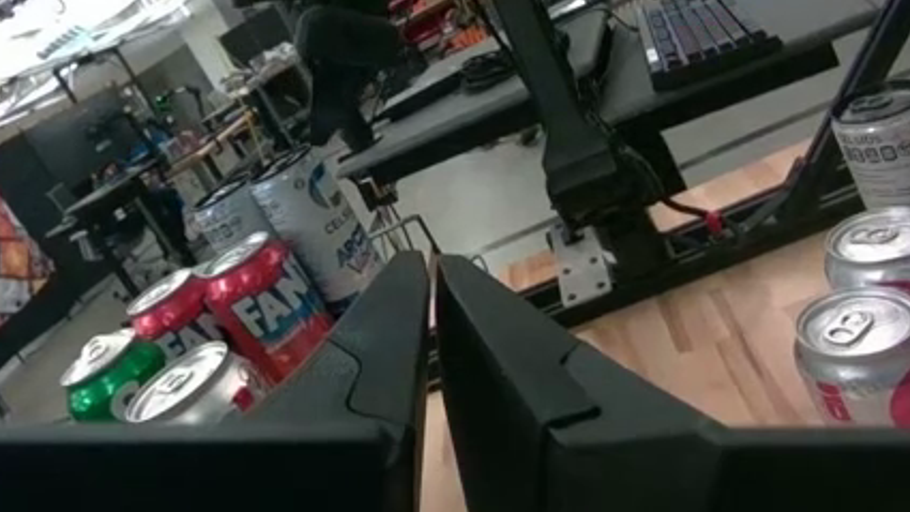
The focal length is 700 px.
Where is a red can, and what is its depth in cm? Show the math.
Position in the image: (264, 300)
Endpoints: (229, 332), (307, 279)
Span in pixels = √((307 - 229)² + (332 - 279)²) = 94 px
Physical span ≈ 6.3 cm
Depth = focal length · physical span / span in pixels = 700 · 6.3 / 94 = 46.9 cm
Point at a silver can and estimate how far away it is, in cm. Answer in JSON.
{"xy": [872, 354], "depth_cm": 31.8}
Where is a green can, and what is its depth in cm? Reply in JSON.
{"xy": [116, 365], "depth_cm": 41.5}
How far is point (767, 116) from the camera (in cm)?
253.6
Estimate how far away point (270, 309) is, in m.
0.462
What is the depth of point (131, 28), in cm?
490.0
